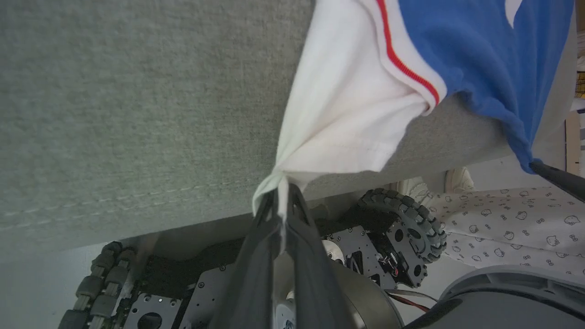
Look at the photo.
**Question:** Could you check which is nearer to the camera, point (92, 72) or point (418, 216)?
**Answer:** Point (92, 72).

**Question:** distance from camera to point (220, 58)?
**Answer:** 3.7 inches.

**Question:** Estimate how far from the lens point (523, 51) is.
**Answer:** 7.6 inches.

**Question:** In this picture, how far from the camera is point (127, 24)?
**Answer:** 3.0 inches.

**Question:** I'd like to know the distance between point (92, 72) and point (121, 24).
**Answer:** 0.8 inches.

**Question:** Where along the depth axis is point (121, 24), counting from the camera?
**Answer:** 3.0 inches.

